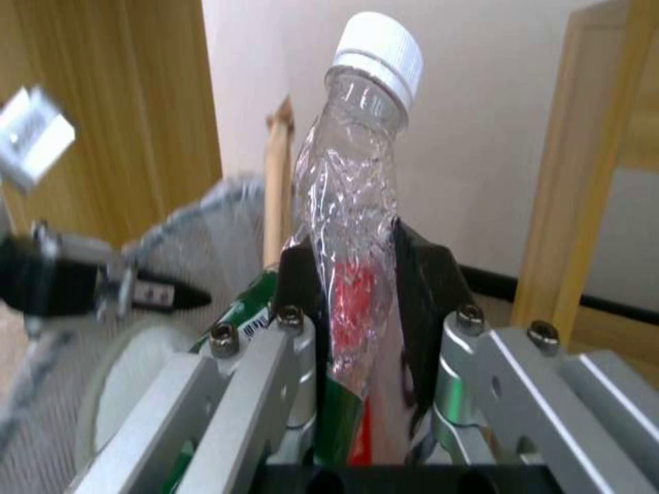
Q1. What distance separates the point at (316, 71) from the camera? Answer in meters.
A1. around 0.890 meters

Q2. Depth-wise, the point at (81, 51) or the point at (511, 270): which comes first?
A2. the point at (81, 51)

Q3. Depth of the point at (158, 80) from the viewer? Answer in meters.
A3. around 0.620 meters

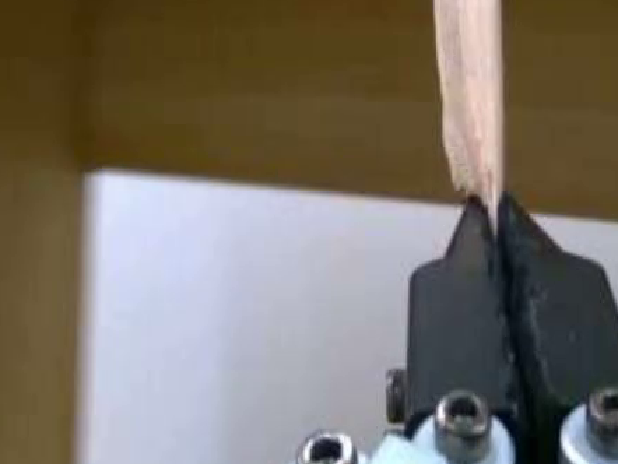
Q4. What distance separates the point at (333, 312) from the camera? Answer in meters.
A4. around 0.987 meters

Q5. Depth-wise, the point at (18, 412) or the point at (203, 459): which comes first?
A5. the point at (18, 412)

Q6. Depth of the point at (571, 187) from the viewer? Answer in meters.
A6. around 0.558 meters

